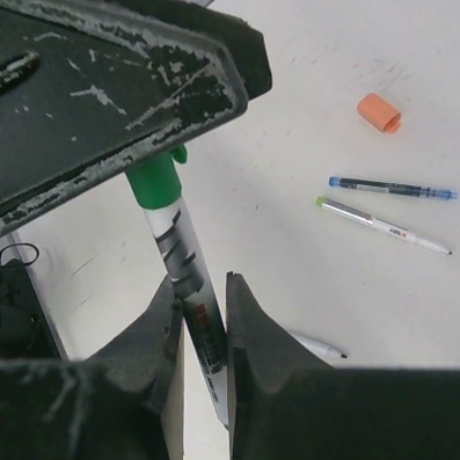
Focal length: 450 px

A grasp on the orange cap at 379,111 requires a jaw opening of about 27 millimetres.
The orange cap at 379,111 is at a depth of 449 millimetres.
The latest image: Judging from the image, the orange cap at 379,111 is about 47 millimetres long.
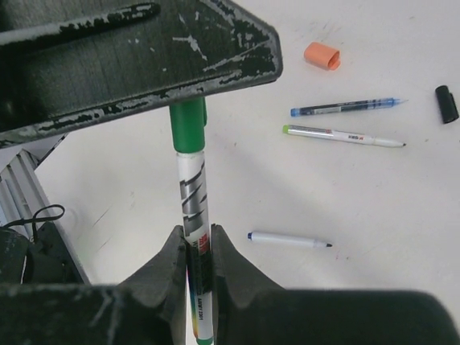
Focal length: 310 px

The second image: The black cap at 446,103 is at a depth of 312 millimetres.
